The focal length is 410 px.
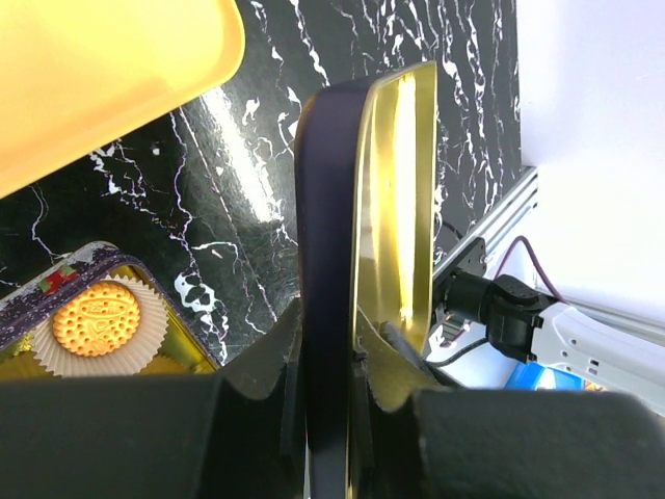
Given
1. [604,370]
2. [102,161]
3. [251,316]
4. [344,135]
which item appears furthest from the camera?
[604,370]

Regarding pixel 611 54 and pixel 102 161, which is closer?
pixel 102 161

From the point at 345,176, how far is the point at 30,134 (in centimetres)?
22.5

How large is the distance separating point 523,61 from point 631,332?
0.543 meters

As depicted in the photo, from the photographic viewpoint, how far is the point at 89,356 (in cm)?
25.9

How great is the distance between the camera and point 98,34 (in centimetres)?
23.3

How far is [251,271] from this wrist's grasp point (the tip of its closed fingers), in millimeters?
212

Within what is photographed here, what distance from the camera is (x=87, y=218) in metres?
0.253

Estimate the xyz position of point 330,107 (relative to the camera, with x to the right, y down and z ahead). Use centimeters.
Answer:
(-0.1, -3.1, 8.5)

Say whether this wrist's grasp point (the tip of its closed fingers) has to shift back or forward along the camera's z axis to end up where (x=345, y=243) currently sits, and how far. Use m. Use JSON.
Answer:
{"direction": "back", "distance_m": 0.061}

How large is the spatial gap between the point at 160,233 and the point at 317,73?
190mm

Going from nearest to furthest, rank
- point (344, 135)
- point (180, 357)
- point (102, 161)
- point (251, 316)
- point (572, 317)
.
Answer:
point (344, 135) → point (102, 161) → point (180, 357) → point (251, 316) → point (572, 317)

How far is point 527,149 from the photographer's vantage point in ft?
2.323

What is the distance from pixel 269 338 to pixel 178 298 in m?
0.234

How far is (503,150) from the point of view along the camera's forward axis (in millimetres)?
627

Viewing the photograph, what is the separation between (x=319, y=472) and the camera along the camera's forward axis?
10.4 cm

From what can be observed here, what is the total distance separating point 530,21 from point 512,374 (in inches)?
25.97

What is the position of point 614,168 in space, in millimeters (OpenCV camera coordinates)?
(447, -135, 639)

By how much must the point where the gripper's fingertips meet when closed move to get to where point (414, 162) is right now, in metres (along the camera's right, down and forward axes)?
(0.048, -0.072, 0.085)

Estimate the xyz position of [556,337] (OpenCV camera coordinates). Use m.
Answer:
(0.246, 0.093, 0.444)

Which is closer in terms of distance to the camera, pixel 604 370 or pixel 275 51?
pixel 275 51

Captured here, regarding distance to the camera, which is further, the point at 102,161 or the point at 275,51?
the point at 275,51

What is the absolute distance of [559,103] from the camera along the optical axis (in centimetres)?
63.3

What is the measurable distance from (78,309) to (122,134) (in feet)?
0.362

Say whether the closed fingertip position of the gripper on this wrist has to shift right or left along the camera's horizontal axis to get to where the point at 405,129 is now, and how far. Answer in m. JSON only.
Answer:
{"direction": "right", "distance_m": 0.041}

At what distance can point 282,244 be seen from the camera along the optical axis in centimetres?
36.6

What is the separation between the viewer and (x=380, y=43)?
0.394 meters
